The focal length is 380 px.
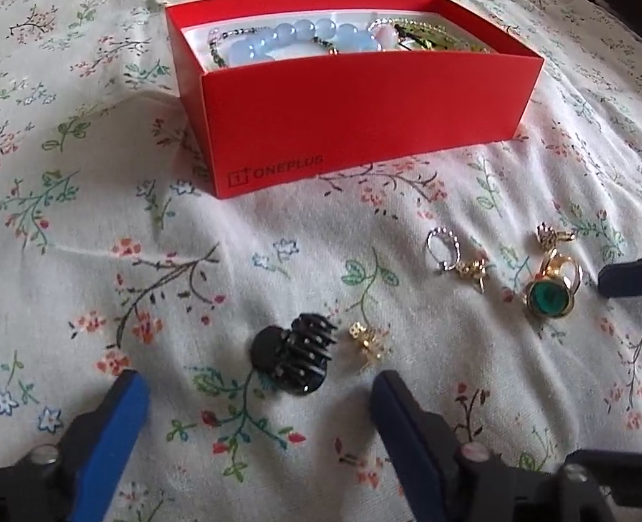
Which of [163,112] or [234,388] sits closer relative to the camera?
[234,388]

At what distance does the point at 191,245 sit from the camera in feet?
0.435

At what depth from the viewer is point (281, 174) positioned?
0.512 feet

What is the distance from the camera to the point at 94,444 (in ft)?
0.217

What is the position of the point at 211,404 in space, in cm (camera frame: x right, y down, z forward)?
(-3.1, 4.3, 10.5)

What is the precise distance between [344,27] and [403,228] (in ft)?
0.359

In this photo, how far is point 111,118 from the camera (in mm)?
169

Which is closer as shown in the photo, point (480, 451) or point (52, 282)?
point (480, 451)

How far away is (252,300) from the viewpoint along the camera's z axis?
126 mm

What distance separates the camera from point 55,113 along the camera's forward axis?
0.568ft

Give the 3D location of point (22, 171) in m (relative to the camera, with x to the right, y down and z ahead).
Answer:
(-0.147, -0.048, 0.146)

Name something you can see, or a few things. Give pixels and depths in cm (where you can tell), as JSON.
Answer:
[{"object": "small gold earring", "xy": [367, 343], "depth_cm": 12.6}, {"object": "green stone", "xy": [548, 296], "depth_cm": 13.4}, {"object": "pale blue bead bracelet", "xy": [291, 39]}, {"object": "red box", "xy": [367, 105], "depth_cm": 14.5}, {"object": "silver ring", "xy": [445, 248]}]

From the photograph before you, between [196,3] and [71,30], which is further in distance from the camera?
[71,30]

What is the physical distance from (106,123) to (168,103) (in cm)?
3.4

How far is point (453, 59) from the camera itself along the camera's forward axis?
0.464 ft

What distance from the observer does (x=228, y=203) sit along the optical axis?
0.149 metres

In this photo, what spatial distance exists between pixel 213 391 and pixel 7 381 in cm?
7.5

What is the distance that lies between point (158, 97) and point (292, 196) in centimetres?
10.0
